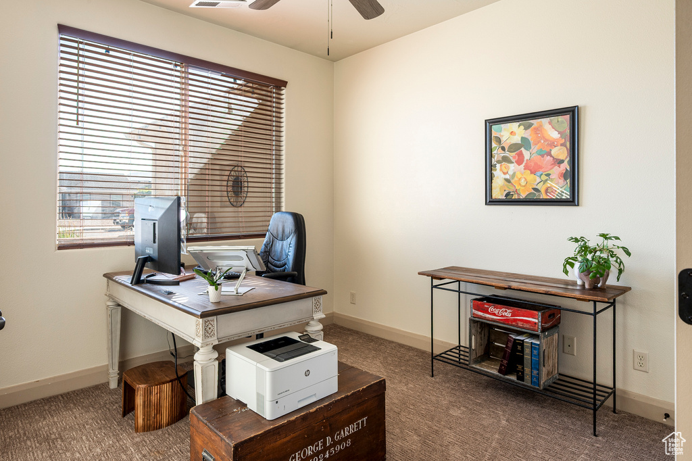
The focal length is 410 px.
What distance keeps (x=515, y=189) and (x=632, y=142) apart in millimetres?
743

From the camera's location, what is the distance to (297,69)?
4113mm

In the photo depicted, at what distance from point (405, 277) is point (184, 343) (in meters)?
1.98

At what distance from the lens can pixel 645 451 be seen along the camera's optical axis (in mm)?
2096

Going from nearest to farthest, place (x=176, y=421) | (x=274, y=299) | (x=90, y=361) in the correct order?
(x=274, y=299), (x=176, y=421), (x=90, y=361)

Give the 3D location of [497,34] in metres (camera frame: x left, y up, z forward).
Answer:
(-1.13, 1.46, 3.07)

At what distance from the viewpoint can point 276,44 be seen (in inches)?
154

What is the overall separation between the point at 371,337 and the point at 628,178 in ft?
8.18

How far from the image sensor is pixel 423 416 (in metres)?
2.48

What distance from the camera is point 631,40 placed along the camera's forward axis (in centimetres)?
246

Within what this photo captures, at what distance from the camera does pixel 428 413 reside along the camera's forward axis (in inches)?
99.1

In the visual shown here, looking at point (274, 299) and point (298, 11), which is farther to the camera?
point (298, 11)

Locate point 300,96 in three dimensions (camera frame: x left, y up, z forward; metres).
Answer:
(0.46, 1.35, 4.14)

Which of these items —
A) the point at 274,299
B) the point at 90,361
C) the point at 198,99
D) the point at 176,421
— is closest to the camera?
the point at 274,299

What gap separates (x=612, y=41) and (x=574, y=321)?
5.86ft

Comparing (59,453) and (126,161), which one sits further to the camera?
(126,161)

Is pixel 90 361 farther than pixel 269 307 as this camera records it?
Yes

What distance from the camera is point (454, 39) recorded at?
132 inches

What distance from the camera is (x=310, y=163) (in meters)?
4.24

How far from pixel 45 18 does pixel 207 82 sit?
113cm

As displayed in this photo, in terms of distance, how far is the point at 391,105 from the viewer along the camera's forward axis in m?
3.86

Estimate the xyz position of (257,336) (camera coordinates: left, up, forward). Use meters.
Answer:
(0.61, -0.74, 2.85)

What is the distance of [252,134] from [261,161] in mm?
260
